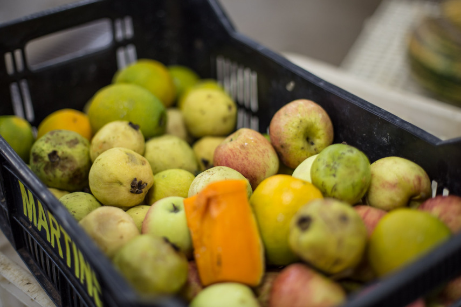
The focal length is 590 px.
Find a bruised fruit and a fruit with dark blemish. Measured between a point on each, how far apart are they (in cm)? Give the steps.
Bruised fruit: at (403, 239), depth ≈ 52.6 cm
Fruit with dark blemish: at (328, 235), depth ≈ 50.9 cm
Difference across the image ≈ 6.9 cm
Depth difference = 52.6 - 50.9 = 1.7 cm
Straight-line distance = √(difference across the image² + depth difference²) = √(6.9² + 1.7²) = 7.1 cm
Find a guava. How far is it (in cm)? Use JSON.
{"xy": [152, 265], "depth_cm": 52.4}
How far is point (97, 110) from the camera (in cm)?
77.9
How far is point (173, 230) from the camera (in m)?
0.597
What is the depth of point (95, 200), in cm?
67.9
